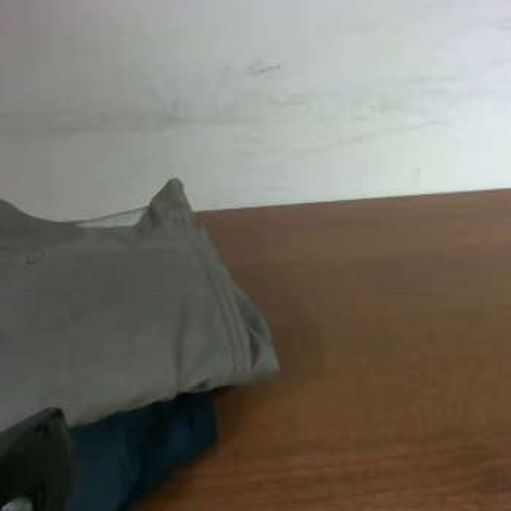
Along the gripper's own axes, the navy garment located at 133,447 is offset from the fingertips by 91 millimetres to the left, 126 millimetres down and 111 millimetres forward.
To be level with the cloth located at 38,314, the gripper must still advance 166 millimetres.
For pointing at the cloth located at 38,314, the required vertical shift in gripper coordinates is down.
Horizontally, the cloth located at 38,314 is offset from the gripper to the left.
